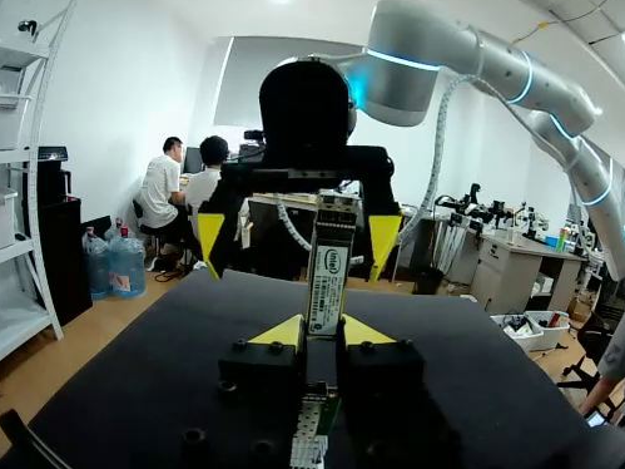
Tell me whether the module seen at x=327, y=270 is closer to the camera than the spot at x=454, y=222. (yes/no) Yes
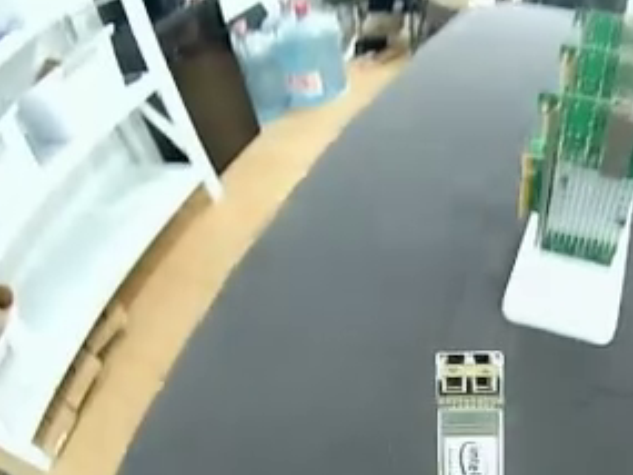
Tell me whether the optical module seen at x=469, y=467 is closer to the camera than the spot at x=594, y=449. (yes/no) Yes
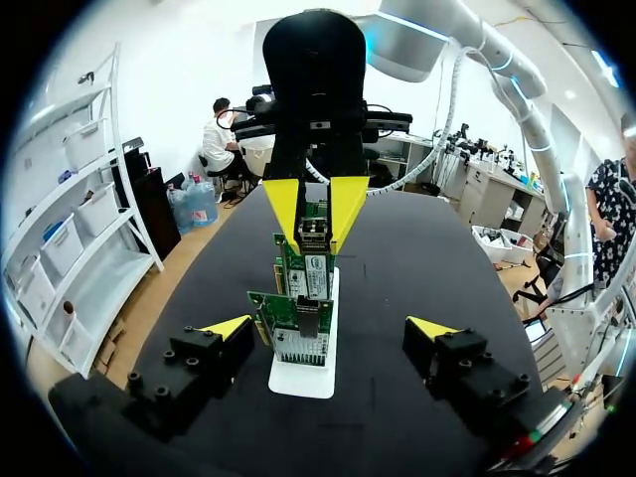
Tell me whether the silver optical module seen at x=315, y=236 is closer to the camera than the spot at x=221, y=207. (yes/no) Yes
